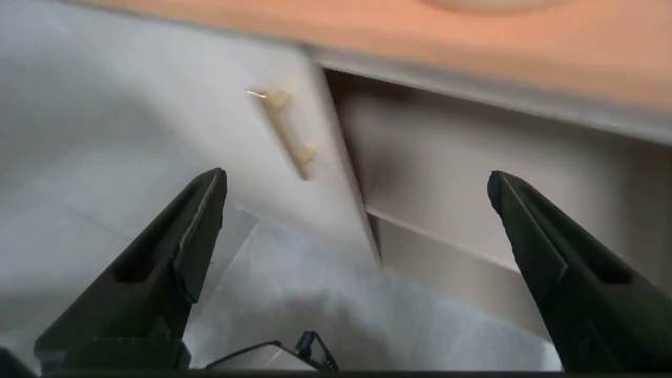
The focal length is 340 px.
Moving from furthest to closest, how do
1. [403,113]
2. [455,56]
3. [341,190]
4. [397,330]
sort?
[397,330]
[403,113]
[341,190]
[455,56]

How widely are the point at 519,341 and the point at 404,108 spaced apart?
57.4 centimetres

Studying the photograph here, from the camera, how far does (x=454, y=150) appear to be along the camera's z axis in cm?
57.3

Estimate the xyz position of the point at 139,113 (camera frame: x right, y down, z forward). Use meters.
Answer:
(-0.336, -0.126, 0.588)

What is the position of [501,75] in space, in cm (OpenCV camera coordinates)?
(8.5, -5.8, 17.8)

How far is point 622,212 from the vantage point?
470 mm

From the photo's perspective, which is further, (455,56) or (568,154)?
(568,154)

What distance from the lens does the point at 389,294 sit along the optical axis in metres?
0.871

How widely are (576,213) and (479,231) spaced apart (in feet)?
0.440

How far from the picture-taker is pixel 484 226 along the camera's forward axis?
0.508m

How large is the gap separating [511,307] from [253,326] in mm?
622

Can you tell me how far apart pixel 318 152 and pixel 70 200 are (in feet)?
1.469

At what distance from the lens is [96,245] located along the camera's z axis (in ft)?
2.058

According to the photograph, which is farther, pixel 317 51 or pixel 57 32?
pixel 57 32

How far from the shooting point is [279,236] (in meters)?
1.019

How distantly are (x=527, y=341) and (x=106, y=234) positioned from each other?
0.887 metres

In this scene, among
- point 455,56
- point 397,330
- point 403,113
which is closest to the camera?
point 455,56

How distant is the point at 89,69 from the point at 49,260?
32.0 cm

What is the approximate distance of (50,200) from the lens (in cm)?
52.5

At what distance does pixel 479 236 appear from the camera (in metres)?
0.503

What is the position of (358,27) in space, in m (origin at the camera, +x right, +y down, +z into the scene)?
(0.014, -0.098, 0.211)

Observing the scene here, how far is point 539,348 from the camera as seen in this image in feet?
2.440

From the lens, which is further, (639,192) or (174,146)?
(174,146)
